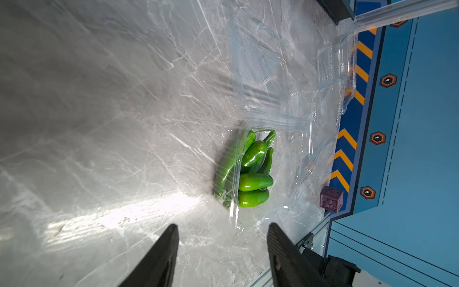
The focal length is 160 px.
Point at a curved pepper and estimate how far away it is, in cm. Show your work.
Position in the image: (255, 151)
Edges: (243, 166), (264, 142)
Span in pixels = √((264 − 243)² + (166 − 142)²) = 32 px
Physical span ≈ 4.4 cm
Depth = focal length × physical span / span in pixels = 160 × 4.4 / 32 = 22.0 cm
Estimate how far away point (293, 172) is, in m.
0.39
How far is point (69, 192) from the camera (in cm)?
12.6
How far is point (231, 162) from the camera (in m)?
0.22
